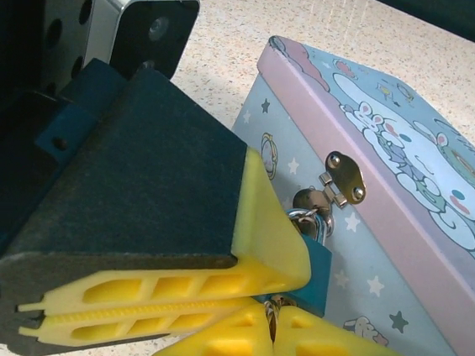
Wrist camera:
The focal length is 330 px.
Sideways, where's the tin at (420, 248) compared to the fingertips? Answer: Estimate: 4.6 centimeters to the right.
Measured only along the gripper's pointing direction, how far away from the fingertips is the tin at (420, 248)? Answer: 1.8 centimeters.
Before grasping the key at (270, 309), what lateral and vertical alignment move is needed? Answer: Approximately 0.1 centimeters to the left and 0.8 centimeters up.
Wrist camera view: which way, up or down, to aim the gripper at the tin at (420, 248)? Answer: Go up to aim at the tin at (420, 248).
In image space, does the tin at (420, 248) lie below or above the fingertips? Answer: The tin at (420, 248) appears above the fingertips in the 2D image.
